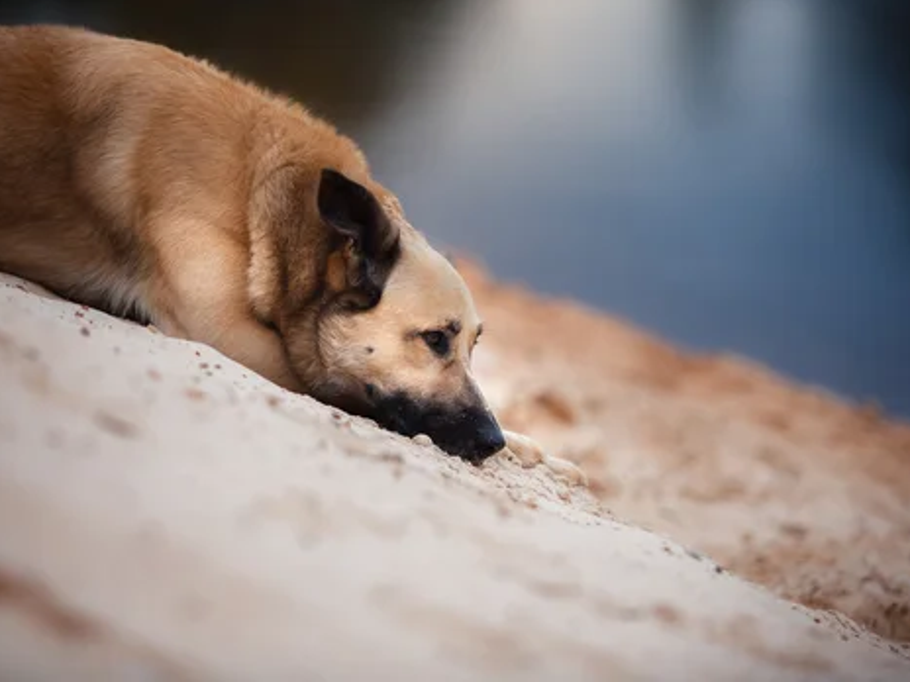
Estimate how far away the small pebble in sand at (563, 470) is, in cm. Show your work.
Opposite edges: (544, 457), (588, 484)
Physical size ≈ 18.9 cm
Size in pixels = sqrt((588 - 544)^2 + (484 - 457)^2) = 52 px
Focal length ≈ 1070 px
Depth = focal length * physical size / size in pixels = 1070 * 18.9 / 52 = 388.9 cm
